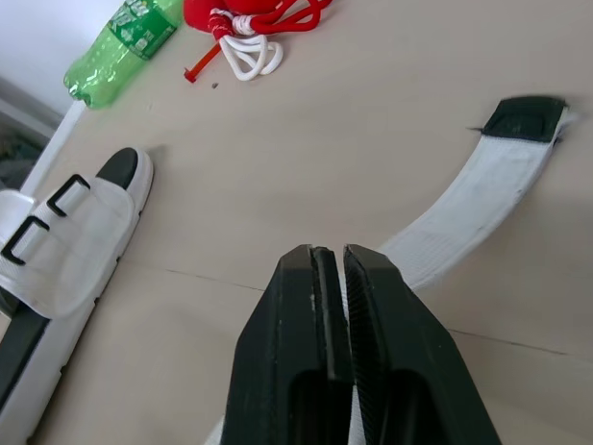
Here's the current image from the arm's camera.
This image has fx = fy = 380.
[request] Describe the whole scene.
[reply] A black two-jawed gripper reaches over a pale beige surface, with a white strip with a dark green end running beneath it. On the left is a white and black object with two small black loops, and towards the top are a green plastic bottle and a bundle of red and white cords.
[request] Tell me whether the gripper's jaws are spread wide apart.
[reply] No, they're nearly closed.
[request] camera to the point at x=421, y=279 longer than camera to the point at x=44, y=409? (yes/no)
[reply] no
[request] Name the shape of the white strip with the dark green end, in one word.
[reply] Curved
